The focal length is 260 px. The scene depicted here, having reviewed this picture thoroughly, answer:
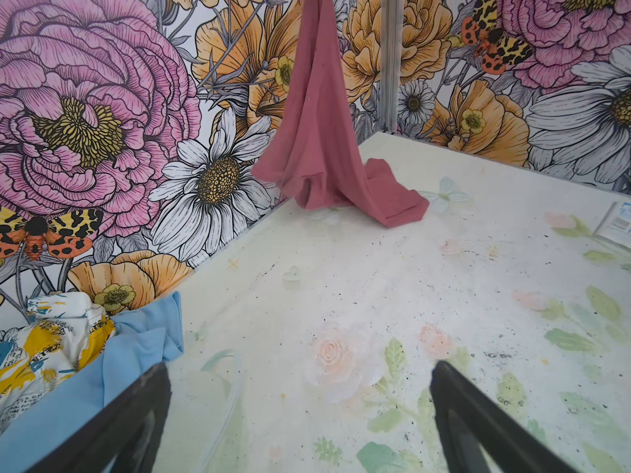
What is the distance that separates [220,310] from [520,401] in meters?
0.452

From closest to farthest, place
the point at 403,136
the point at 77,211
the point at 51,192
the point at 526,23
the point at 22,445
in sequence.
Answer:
the point at 22,445 → the point at 51,192 → the point at 77,211 → the point at 526,23 → the point at 403,136

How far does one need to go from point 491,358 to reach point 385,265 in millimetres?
194

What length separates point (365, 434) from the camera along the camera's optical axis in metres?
0.339

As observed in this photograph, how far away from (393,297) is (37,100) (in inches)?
22.45

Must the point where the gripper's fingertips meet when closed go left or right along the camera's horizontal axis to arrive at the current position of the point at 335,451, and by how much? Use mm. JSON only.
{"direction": "right", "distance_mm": 29}

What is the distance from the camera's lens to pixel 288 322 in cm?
45.3

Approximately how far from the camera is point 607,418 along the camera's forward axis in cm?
32.0

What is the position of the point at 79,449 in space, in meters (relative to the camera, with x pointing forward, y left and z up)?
(0.059, 0.053, -0.045)

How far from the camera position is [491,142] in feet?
2.295

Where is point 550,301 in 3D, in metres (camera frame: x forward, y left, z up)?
(0.412, -0.344, -0.088)

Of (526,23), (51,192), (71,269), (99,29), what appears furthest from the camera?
(526,23)

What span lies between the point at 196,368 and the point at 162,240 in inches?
9.43

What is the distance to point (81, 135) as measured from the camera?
0.366m

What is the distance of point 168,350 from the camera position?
431 millimetres

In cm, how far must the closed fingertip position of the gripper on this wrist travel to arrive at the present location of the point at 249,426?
33.7

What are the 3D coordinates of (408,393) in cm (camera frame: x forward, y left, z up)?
(36.1, -12.0, -19.2)

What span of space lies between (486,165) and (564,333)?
0.380 meters

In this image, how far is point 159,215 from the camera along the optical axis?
490 millimetres

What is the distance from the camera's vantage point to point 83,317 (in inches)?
16.34

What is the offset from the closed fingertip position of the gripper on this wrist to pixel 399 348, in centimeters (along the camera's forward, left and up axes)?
(30.4, -12.6, -10.4)

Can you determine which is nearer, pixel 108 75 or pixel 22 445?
pixel 22 445

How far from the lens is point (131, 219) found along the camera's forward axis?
18.07 inches

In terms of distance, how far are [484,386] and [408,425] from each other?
4.26 inches

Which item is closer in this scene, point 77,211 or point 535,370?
point 535,370

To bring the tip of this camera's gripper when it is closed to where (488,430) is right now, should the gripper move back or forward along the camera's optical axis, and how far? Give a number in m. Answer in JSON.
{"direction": "back", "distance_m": 0.023}

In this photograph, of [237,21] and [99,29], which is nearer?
[99,29]
